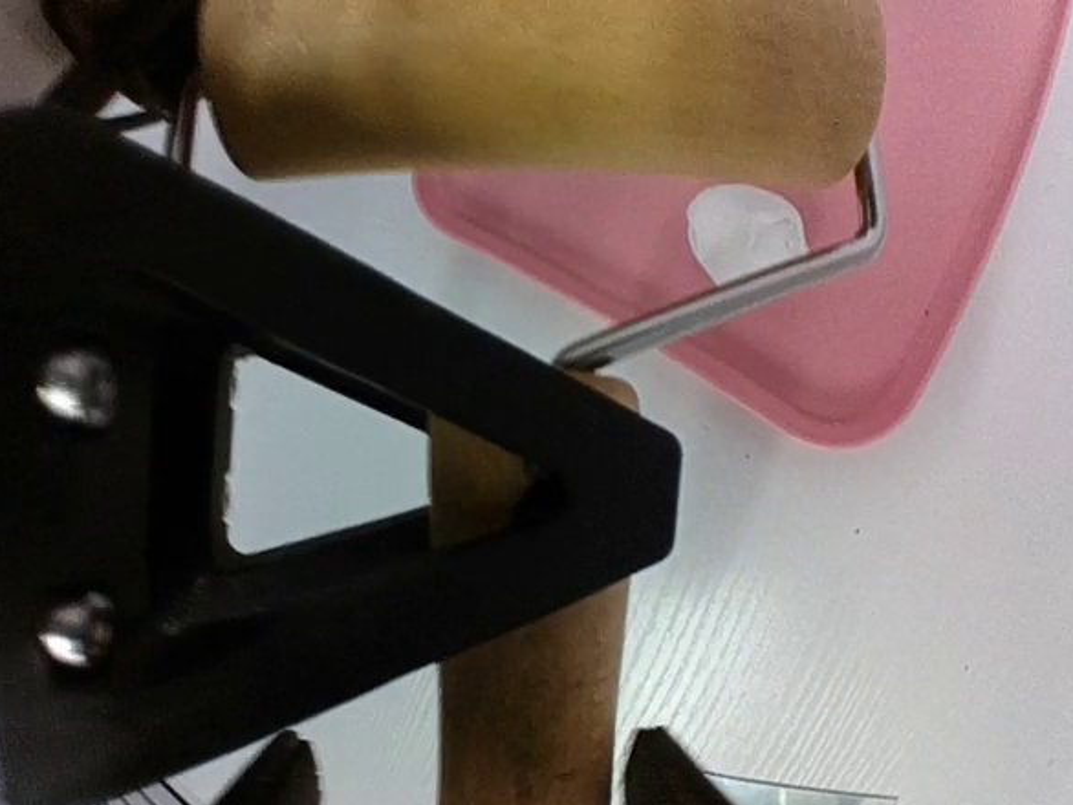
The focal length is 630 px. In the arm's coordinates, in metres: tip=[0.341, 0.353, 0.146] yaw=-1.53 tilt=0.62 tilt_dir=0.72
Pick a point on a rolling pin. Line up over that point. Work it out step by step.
Rolling pin: at (749, 90)
Where the gripper would land: (491, 755)
Offset right in the picture ≈ 0.042 m
Offset up in the picture ≈ 0.099 m
Picture right, in the arm's axes = (cos(yaw), sin(yaw)) = (cos(-1.53), sin(-1.53)) = (0.041, -0.999)
Picture up, in the arm's axes = (-sin(yaw), cos(yaw)) = (0.999, 0.041)
Move = offset right × picture right + offset up × picture up = 0.042 × (0.041, -0.999) + 0.099 × (0.999, 0.041) = (0.101, -0.038) m
Target = tip + move = (0.341, 0.353) + (0.101, -0.038) = (0.442, 0.315) m
Length of the move = √(0.101² + (-0.038)²) = 0.108 m
Already lined up (within 0.02 m)? 0.108 ≥ 0.02, so no
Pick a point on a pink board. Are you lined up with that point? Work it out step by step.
Pink board: at (834, 361)
Where the gripper would land: (491, 755)
Offset right in the picture ≈ 0.070 m
Offset up in the picture ≈ 0.079 m
Picture right, in the arm's axes = (cos(yaw), sin(yaw)) = (cos(-1.53), sin(-1.53)) = (0.041, -0.999)
Picture up, in the arm's axes = (-sin(yaw), cos(yaw)) = (0.999, 0.041)
Move = offset right × picture right + offset up × picture up = 0.070 × (0.041, -0.999) + 0.079 × (0.999, 0.041) = (0.082, -0.067) m
Target = tip + move = (0.341, 0.353) + (0.082, -0.067) = (0.423, 0.286) m
Length of the move = √(0.082² + (-0.067)²) = 0.106 m
Lined up (within 0.02 m)? 0.106 ≥ 0.02, so no
